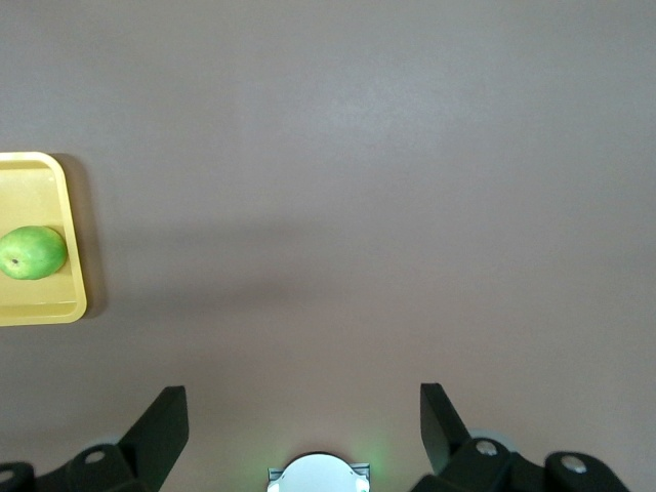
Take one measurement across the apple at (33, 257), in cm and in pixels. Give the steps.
Physical size ≈ 7.9 cm
Edge pixels: (33, 226), (33, 280)
Apparent size = 280 − 226 = 54 px
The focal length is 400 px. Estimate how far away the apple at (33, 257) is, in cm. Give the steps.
Depth = focal length × physical size / apparent size = 400 × 7.9 / 54 = 58.5 cm
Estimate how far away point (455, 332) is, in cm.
68.2
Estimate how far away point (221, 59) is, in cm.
57.5
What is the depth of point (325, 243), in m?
0.640
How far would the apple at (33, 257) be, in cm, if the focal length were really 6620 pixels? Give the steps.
Depth = focal length × physical size / apparent size = 6620 × 7.9 / 54 = 968.5 cm
